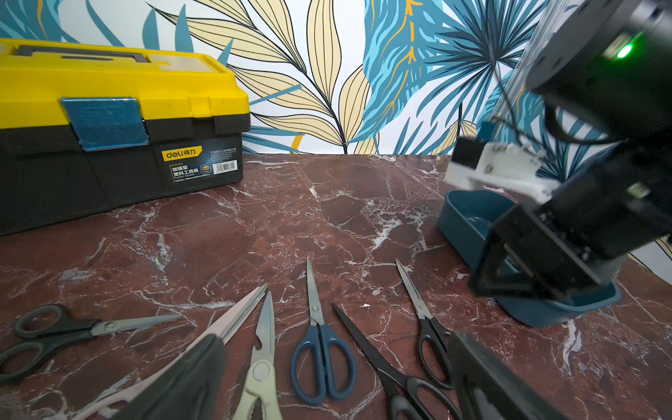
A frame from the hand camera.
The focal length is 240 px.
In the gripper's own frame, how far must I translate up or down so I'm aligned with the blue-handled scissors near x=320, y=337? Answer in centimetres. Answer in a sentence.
For the arm to point straight at the blue-handled scissors near x=320, y=337, its up/down shift in the gripper frame is 15.0 cm down.
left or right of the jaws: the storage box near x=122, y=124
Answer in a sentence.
The lateral correction needed for the storage box near x=122, y=124 is to the left.
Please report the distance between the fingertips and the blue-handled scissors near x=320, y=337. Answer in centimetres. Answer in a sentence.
The straight-line distance between the gripper tips and the blue-handled scissors near x=320, y=337 is 18.7 cm.
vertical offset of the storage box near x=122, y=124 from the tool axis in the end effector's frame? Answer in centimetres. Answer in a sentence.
According to the wrist camera, the storage box near x=122, y=124 sits relative to the claw's center line at 4.4 cm up.
